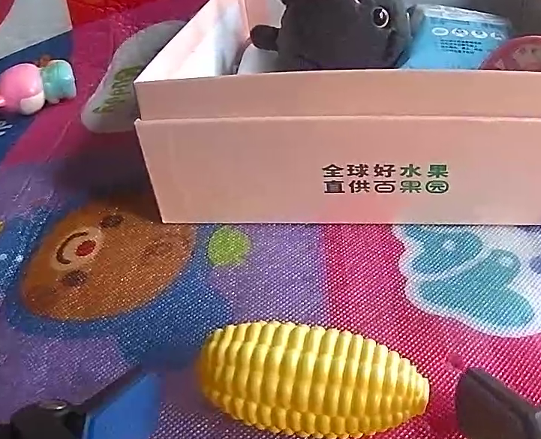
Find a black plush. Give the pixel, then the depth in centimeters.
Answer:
(335, 18), 25.6 centimeters

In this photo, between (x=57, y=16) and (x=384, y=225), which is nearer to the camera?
(x=384, y=225)

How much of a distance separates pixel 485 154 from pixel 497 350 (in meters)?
0.07

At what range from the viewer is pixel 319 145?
0.689 feet

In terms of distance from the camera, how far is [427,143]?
20.1cm

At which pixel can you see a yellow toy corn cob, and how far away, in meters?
[313,389], 0.124 meters

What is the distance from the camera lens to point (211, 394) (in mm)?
136

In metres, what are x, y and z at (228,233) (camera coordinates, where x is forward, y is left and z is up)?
(0.239, 0.018, -0.006)

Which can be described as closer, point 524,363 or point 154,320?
point 524,363

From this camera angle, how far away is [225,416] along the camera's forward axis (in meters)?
0.17

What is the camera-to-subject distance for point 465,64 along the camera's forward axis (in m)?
0.26

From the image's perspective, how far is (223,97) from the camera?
0.21 metres

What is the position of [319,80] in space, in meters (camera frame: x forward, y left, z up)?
(0.195, -0.017, 0.049)

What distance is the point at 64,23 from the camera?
0.45 metres

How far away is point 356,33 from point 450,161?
0.290ft

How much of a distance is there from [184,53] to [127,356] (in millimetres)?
148

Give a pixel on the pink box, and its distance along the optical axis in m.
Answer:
(388, 172), 0.212 m

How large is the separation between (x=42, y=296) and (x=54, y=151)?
13.6cm

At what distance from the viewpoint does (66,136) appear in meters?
0.34

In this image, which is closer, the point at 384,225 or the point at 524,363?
the point at 524,363
